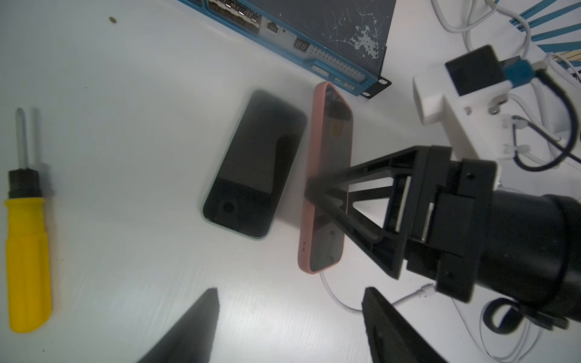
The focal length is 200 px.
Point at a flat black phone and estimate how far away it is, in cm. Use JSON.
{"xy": [254, 167], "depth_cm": 21.7}
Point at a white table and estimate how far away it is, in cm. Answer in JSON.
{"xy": [126, 126], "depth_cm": 19.3}
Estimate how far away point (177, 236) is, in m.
0.195
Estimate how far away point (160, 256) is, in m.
0.189
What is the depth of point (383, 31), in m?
0.251
